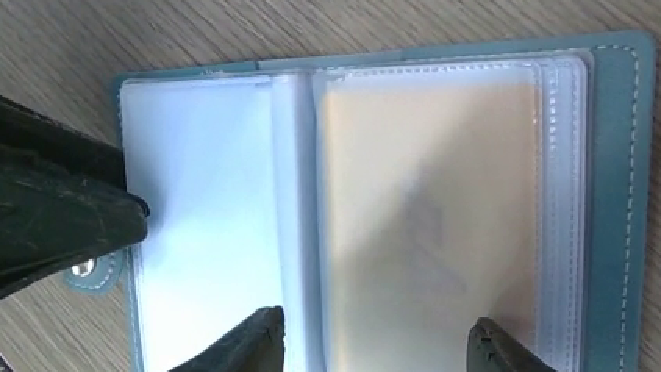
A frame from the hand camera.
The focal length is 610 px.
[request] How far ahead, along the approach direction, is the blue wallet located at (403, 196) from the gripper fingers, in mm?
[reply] ~25 mm
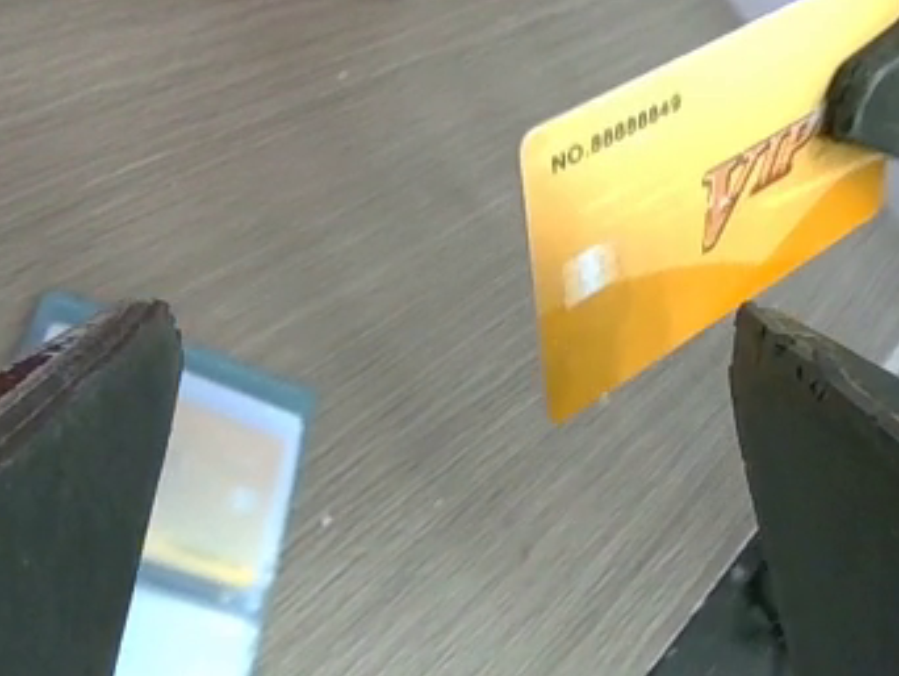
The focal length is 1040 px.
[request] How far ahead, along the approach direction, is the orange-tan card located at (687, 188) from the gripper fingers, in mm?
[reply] ~23 mm
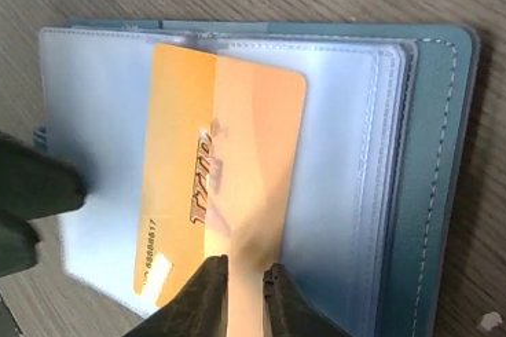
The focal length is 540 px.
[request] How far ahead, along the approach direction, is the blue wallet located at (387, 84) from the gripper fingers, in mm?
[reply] ~13 mm
